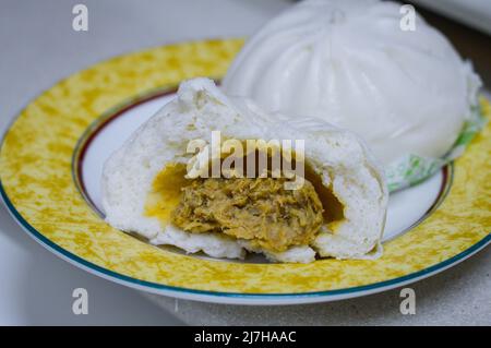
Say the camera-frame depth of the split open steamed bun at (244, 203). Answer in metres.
0.406
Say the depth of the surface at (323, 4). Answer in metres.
0.484
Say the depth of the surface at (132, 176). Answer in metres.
0.416
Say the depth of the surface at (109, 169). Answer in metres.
0.416
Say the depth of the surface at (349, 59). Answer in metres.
0.454
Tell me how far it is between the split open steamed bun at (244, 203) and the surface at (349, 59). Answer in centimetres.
8.4
